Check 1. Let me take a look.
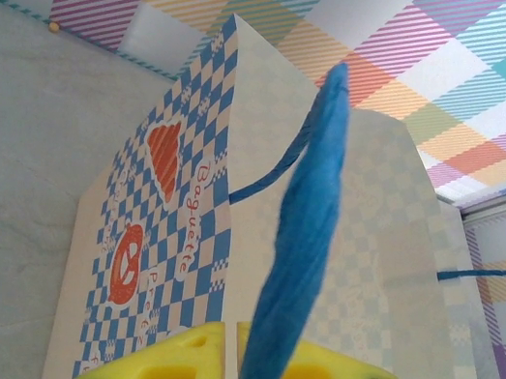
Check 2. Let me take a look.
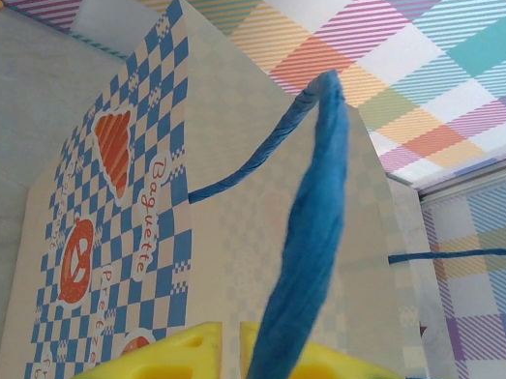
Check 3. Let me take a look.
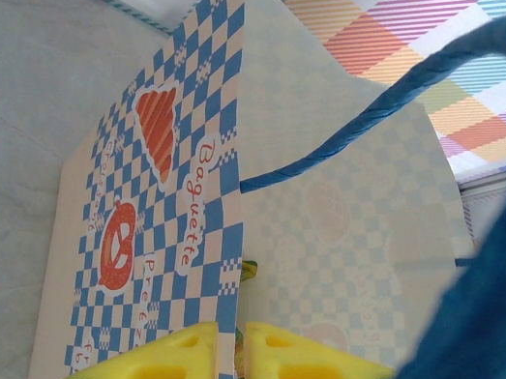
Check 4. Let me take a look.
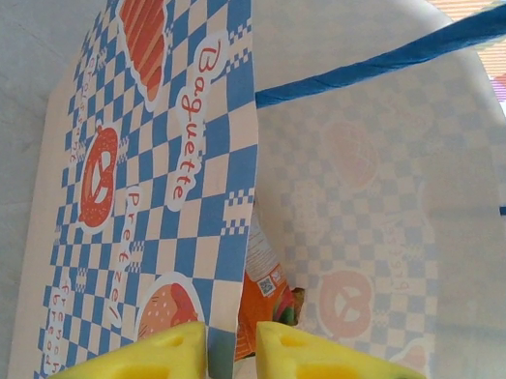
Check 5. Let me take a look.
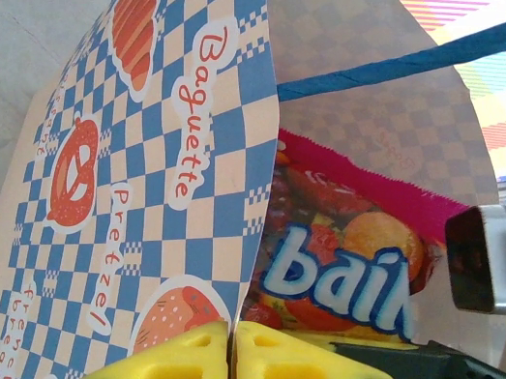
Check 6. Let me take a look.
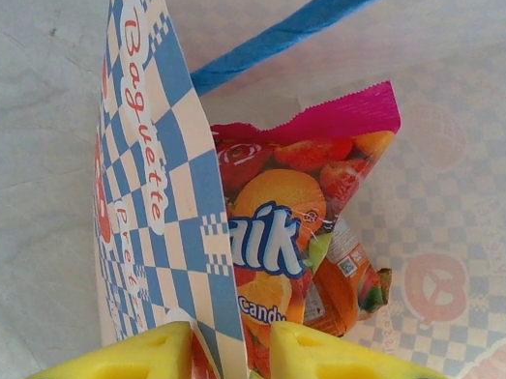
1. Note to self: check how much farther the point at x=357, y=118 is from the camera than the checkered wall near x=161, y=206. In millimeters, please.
99 mm
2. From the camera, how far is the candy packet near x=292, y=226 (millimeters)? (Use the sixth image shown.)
176 mm
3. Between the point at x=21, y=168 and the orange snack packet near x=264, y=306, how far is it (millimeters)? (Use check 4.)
228 mm
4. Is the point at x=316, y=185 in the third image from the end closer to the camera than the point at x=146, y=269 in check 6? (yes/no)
no
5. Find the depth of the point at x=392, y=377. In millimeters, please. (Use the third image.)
65 mm
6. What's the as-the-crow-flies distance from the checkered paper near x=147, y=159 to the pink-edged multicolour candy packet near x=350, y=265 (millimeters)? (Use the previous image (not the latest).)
92 mm
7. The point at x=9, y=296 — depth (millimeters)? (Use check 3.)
307 mm
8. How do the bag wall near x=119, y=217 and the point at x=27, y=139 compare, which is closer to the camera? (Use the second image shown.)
the bag wall near x=119, y=217
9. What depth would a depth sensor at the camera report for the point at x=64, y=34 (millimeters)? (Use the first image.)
458 mm
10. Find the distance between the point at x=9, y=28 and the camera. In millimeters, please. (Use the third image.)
367 mm
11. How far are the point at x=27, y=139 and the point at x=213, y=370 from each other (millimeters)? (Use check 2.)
400 mm
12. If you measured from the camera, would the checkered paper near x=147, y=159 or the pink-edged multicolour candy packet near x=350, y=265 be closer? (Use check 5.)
the checkered paper
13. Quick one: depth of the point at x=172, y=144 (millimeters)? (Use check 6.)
84 mm
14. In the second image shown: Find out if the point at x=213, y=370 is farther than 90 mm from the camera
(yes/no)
no
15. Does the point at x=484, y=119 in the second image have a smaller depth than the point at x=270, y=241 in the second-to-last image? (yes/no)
no
